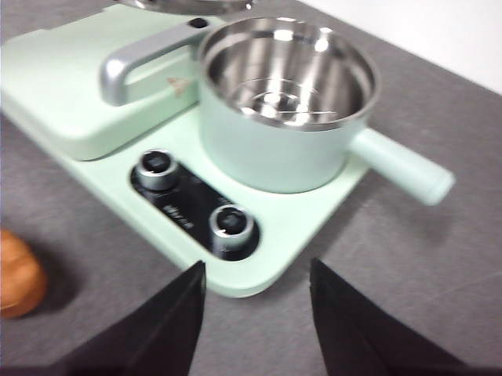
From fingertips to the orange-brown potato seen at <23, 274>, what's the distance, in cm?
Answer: About 22.7 cm.
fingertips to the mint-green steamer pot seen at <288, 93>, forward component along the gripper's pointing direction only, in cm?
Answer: About 27.8 cm.
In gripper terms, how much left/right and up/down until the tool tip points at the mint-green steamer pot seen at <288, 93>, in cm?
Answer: Right: 3.2 cm, up: 2.9 cm.
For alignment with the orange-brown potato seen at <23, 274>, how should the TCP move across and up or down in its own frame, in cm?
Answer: Left: 17.4 cm, down: 8.4 cm.
